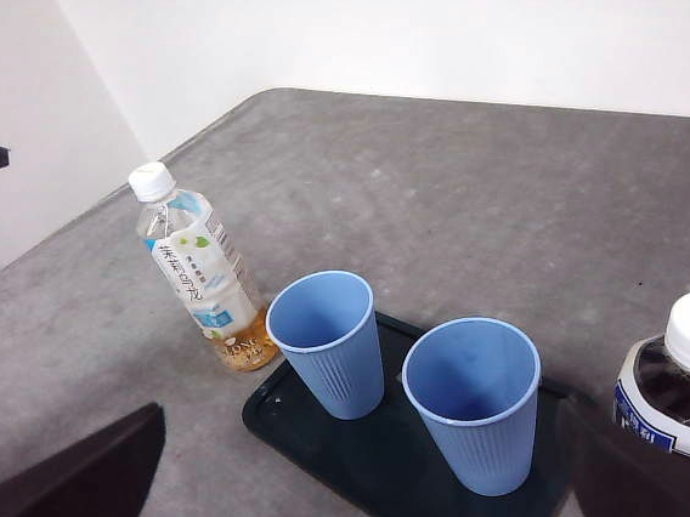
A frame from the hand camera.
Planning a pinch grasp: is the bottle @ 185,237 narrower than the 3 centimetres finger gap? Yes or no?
no
